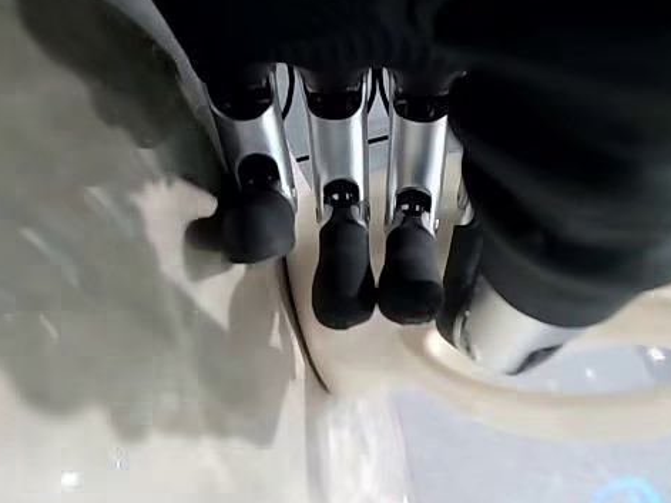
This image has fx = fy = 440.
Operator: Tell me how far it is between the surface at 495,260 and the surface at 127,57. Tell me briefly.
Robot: Around 0.080 m, point to point.
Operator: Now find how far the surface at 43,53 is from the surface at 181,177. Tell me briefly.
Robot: Estimated: 0.034 m.
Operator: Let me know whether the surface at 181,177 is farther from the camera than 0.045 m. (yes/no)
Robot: Yes
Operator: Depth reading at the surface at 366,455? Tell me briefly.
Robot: Close to 0.230 m.
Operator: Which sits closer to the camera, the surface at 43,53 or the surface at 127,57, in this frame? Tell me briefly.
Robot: the surface at 43,53
